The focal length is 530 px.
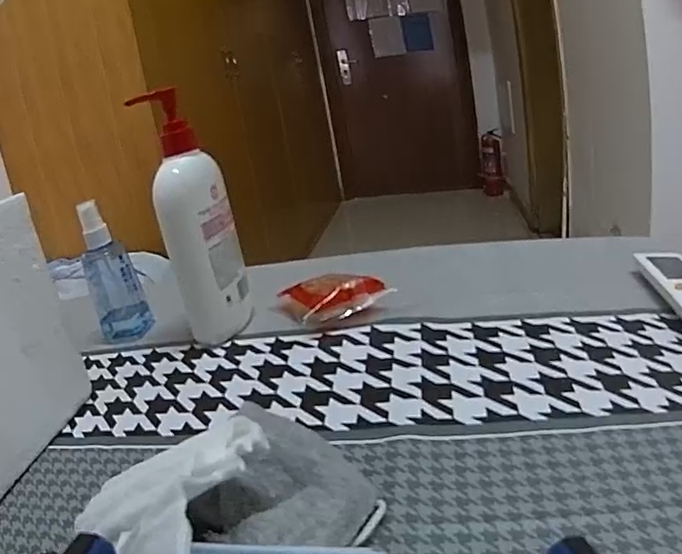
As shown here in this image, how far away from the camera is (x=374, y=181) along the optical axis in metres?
3.93

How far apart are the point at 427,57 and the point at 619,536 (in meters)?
3.78

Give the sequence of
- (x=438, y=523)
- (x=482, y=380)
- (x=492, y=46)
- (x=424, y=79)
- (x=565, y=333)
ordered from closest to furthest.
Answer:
(x=438, y=523), (x=482, y=380), (x=565, y=333), (x=492, y=46), (x=424, y=79)

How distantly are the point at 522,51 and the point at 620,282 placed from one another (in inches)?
96.47

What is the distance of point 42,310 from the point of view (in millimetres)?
320

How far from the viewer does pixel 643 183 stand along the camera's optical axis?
1.20 meters

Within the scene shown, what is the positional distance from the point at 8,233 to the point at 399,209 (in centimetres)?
332.7

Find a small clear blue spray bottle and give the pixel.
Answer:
(109,288)

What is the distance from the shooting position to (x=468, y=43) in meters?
3.44

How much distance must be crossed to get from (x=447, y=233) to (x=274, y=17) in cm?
155.1

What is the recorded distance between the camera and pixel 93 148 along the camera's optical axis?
1.43 meters

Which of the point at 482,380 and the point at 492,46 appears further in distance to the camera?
the point at 492,46

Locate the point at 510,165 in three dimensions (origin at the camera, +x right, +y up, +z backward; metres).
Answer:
(1.092, 0.761, -3.314)

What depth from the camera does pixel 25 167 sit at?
58.14 inches

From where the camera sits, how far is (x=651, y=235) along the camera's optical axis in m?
1.19

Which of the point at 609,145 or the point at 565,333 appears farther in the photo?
the point at 609,145

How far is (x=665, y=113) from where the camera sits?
3.493 feet

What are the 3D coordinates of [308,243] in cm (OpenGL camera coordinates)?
(-17.7, 18.6, -292.7)
